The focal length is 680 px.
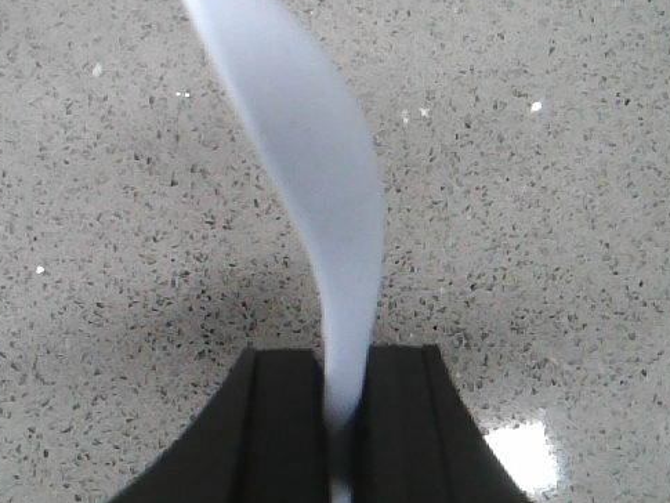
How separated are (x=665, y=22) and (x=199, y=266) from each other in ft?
0.682

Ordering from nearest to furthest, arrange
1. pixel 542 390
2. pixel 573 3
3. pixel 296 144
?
pixel 296 144 < pixel 542 390 < pixel 573 3

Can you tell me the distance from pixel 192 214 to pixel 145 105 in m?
0.048

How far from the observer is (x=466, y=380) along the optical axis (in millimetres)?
253

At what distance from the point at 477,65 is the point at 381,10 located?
4.4 centimetres

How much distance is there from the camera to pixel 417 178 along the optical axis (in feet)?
0.862

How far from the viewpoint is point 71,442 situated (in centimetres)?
24.9

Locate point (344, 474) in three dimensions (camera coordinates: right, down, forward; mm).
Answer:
(1, 32, 99)

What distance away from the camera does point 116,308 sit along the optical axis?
0.838 ft

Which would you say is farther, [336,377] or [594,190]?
[594,190]

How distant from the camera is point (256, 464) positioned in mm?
86

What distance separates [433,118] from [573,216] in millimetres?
66

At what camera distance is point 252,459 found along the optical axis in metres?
0.086

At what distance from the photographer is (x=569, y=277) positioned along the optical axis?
0.846 ft

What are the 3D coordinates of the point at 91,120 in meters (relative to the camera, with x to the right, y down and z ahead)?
(-0.094, -0.051, 0.265)

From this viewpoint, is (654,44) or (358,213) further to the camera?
(654,44)

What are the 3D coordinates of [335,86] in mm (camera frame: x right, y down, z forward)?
(0, -24, 97)

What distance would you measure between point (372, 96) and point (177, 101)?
0.076 meters

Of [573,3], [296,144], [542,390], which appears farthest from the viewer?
[573,3]

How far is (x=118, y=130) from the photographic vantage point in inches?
10.42

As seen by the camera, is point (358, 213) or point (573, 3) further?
point (573, 3)

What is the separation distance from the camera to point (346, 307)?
101mm

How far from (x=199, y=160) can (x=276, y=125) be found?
17.6 centimetres
